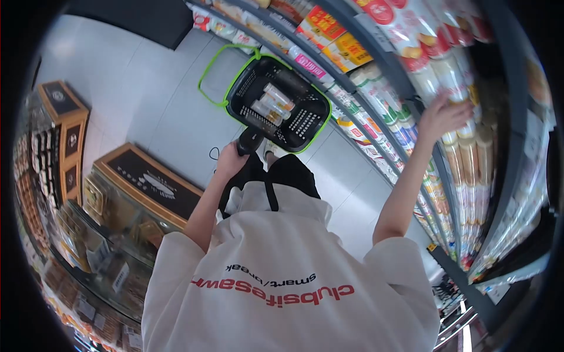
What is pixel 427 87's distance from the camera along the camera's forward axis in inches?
10.62

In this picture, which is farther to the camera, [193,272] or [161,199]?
[161,199]

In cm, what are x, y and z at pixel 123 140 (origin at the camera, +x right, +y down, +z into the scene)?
(-152.6, -29.3, 113.3)

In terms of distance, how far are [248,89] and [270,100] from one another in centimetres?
17.0

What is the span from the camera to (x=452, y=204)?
613 mm

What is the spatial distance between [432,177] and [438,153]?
47.1 cm

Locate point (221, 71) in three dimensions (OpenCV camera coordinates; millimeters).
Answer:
(-483, -746, 1115)

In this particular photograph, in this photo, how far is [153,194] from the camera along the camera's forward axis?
91.7cm

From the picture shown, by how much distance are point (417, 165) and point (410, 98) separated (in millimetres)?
178

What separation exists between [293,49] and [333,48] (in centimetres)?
25.7

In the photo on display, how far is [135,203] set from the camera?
2.549ft

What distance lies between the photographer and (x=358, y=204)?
6.115 feet

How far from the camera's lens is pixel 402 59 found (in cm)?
26.1

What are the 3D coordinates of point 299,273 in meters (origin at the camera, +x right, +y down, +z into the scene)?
(0.020, 0.169, 0.262)

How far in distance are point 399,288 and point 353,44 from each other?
0.598 meters

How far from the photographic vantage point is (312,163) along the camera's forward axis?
61.72 inches

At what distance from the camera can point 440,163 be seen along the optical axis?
0.469 metres

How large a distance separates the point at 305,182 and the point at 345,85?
0.430m

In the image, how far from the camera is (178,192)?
1142 millimetres
